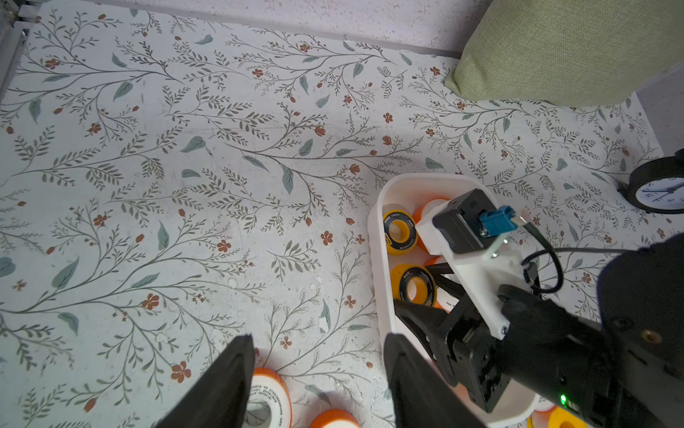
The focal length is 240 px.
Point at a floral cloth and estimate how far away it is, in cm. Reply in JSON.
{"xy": [203, 147], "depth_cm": 31.0}
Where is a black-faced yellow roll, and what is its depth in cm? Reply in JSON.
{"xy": [397, 222], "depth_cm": 31.5}
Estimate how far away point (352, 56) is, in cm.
39.8
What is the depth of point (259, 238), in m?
0.293
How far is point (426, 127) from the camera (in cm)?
38.5
